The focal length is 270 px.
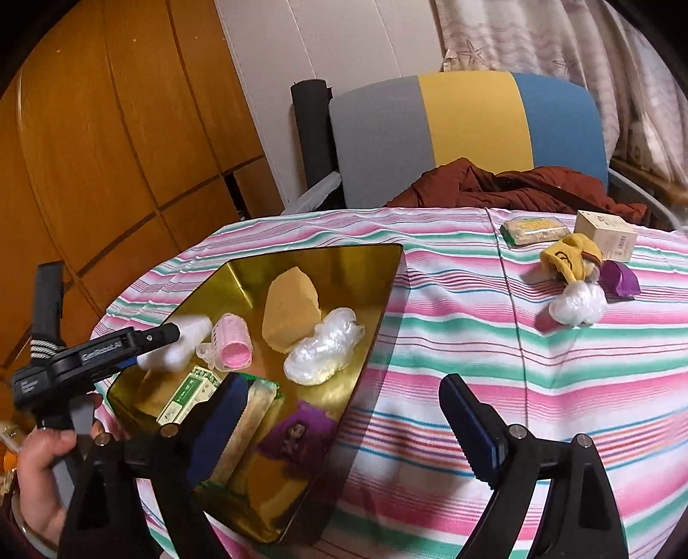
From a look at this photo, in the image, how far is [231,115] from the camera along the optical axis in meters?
0.966

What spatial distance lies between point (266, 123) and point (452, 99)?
0.935 m

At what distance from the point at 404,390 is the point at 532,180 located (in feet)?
1.783

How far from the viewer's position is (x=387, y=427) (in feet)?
0.546

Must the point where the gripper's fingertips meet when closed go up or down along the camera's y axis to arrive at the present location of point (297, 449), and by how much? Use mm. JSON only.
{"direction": "down", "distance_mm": 50}

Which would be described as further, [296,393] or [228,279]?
[228,279]

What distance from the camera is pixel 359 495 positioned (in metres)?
0.132

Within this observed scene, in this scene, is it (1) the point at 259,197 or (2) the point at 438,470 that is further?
(1) the point at 259,197

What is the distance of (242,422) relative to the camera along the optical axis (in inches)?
6.68

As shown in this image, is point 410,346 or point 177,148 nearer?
point 410,346

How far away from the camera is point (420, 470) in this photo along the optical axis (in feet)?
0.442

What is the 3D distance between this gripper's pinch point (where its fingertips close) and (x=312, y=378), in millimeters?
78

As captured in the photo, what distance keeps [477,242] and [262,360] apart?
298 millimetres

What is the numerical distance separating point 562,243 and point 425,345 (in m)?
0.187

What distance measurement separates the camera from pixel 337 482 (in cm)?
12.9

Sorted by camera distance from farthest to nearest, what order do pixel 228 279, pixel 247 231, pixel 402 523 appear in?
1. pixel 247 231
2. pixel 228 279
3. pixel 402 523

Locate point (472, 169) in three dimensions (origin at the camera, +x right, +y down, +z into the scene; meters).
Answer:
(0.308, -0.311, 0.515)

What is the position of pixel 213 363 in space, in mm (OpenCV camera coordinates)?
(-130, 63, 239)

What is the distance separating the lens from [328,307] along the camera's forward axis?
0.291 meters

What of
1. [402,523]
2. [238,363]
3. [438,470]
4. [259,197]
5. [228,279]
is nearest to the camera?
[402,523]

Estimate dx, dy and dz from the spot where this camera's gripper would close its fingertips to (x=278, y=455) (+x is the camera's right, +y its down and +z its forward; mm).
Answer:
(-39, 55, 6)

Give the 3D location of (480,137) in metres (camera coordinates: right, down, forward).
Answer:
(0.472, -0.555, 0.685)

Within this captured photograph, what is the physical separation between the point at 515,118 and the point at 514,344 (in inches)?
35.28

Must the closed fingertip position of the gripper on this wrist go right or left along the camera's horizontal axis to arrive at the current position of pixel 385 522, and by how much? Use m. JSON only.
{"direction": "right", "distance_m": 0.024}

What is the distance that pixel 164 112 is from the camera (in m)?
0.631

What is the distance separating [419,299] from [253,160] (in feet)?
4.158

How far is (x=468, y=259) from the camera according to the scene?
28.5cm
